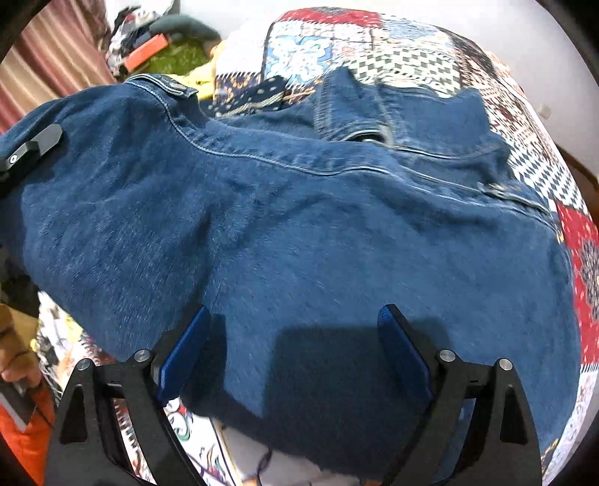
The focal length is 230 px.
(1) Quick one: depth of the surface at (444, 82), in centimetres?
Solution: Roughly 20.1 centimetres
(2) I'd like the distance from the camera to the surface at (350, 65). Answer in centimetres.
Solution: Roughly 26.0 centimetres
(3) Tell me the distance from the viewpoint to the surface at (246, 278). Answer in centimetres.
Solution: Roughly 13.1 centimetres
